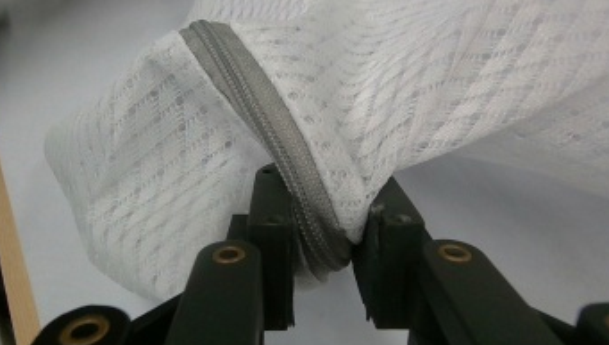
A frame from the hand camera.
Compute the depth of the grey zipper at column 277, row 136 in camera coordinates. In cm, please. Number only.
9.4

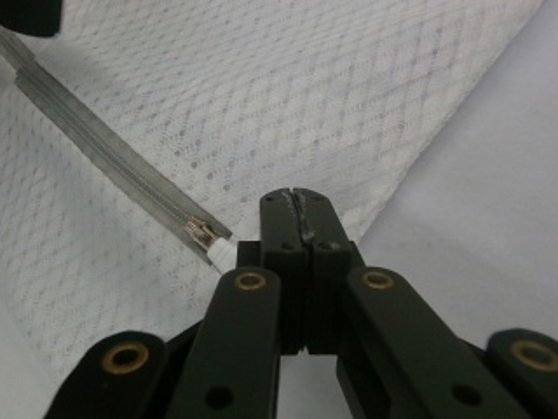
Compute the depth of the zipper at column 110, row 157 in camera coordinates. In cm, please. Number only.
15.8

